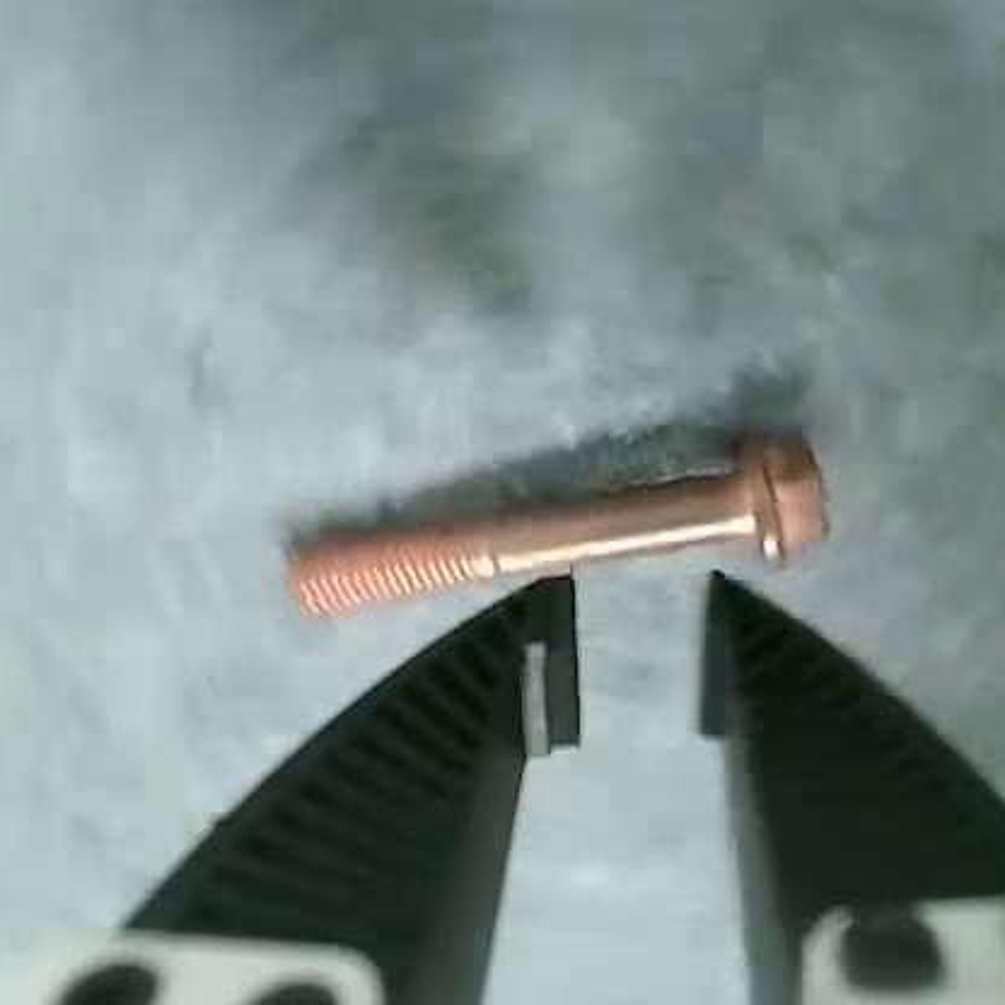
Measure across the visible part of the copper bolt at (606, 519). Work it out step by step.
Actual size ≈ 7.5 cm
Opposite edges: (291, 554), (821, 496)
Apparent size = √((821 − 291)² + (554 − 496)²) = 533 px
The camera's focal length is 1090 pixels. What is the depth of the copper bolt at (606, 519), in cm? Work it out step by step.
Depth = focal length × actual size / apparent size = 1090 × 7.5 / 533 = 15.3 cm
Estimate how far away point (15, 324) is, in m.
0.131
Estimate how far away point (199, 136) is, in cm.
12.1
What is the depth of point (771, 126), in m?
0.129
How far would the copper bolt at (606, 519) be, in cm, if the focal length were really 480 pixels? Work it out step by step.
Depth = focal length × actual size / apparent size = 480 × 7.5 / 533 = 6.8 cm
